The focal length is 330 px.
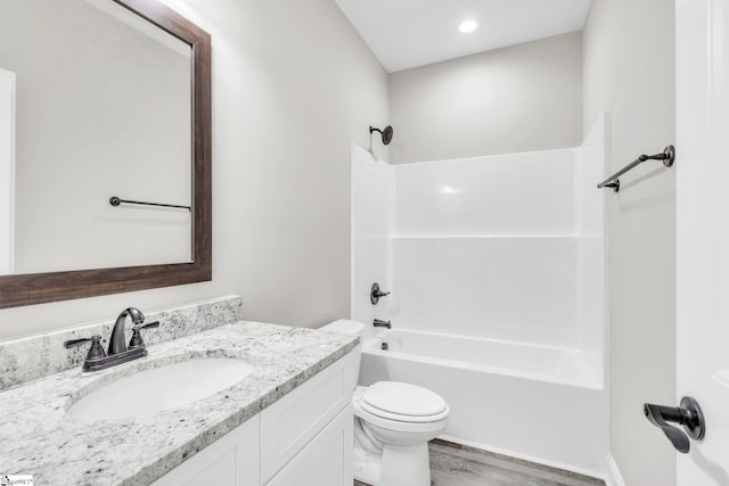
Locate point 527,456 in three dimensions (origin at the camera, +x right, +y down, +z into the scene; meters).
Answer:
(0.93, 1.22, 1.90)

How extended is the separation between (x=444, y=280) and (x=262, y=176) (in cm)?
189

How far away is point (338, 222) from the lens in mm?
2260

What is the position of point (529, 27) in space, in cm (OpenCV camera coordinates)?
(124, -162, 250)

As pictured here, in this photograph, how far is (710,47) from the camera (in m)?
0.51

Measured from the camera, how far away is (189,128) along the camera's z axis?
1.25 metres

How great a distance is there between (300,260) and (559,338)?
6.79ft

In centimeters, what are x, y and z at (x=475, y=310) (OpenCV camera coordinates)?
(93, 56, 279)

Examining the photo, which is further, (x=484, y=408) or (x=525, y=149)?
(x=525, y=149)

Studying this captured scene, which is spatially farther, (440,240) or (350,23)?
(440,240)

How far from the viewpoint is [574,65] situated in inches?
101

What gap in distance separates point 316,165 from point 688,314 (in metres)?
1.79

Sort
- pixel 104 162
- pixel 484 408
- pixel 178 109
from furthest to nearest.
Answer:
pixel 484 408 → pixel 178 109 → pixel 104 162

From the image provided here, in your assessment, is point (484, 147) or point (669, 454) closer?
point (669, 454)

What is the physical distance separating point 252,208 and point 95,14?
0.81 m

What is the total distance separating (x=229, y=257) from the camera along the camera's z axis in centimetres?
140

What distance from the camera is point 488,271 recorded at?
2.75 metres

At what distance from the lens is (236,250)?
4.73 ft

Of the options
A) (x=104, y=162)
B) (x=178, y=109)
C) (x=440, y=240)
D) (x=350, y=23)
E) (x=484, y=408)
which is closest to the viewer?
(x=104, y=162)

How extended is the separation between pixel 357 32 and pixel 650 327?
2591 millimetres

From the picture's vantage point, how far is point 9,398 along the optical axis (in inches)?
27.5

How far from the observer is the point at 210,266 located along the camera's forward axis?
131 centimetres

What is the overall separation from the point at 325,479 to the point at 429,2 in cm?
266
